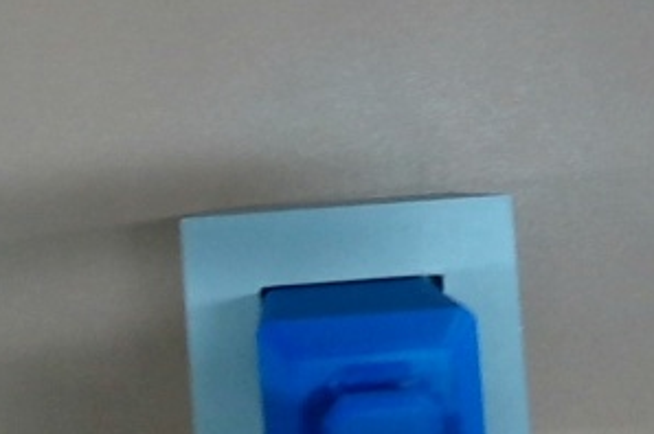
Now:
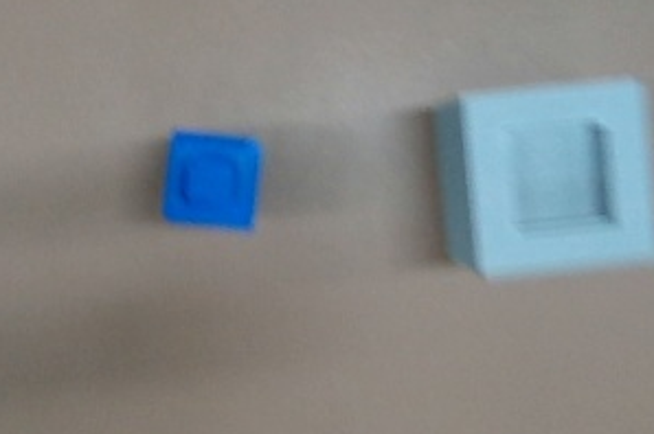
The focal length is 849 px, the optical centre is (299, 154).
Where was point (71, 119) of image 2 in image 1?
out of view
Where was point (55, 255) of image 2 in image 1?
out of view
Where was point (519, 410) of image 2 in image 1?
out of view
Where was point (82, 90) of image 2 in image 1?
out of view
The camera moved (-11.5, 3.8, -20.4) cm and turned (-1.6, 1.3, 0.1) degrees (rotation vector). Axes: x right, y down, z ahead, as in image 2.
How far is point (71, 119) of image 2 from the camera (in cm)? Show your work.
Match in image 1: out of view, so can't triangulate
Estimated depth ~ 50.1 cm
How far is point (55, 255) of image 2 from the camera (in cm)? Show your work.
Match in image 1: out of view, so can't triangulate
Estimated depth ~ 50.0 cm
